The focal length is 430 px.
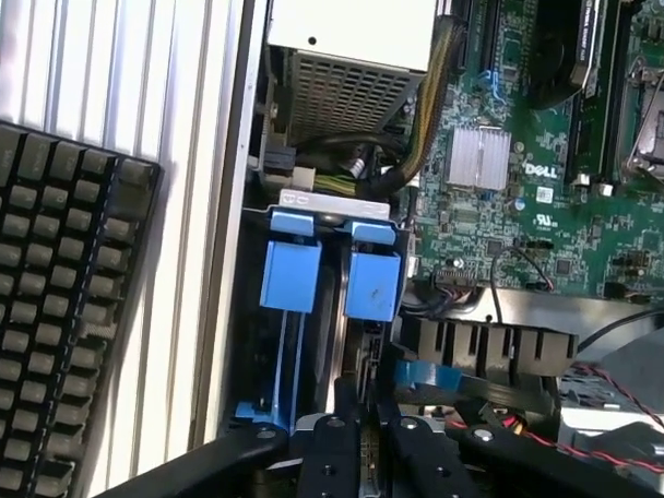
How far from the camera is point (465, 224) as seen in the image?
0.323 meters

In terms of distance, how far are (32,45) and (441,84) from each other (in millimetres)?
290

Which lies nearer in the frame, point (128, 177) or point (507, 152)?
point (128, 177)

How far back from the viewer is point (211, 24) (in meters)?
0.325

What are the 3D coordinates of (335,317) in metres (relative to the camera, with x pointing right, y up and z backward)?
(0.002, -0.029, -0.184)

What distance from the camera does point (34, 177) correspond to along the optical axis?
27.5 cm

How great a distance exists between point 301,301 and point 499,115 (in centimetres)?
24.2

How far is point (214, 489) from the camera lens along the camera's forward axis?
0.087 meters

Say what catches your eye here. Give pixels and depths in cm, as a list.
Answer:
- black keyboard [58,321]: 28.1 cm
- green motherboard [549,189]: 33.1 cm
- disk [288,277]: 16.9 cm

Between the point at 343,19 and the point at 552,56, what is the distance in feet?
0.622

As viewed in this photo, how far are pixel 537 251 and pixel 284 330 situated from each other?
0.227m

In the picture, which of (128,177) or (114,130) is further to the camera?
(114,130)

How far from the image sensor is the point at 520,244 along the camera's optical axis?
32.8 centimetres

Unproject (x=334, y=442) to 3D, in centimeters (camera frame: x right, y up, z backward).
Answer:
(0.1, -4.5, -9.8)

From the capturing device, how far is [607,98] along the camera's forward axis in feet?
0.991

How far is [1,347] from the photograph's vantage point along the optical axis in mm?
276

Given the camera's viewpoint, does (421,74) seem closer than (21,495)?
Yes

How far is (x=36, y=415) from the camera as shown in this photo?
27.3 centimetres
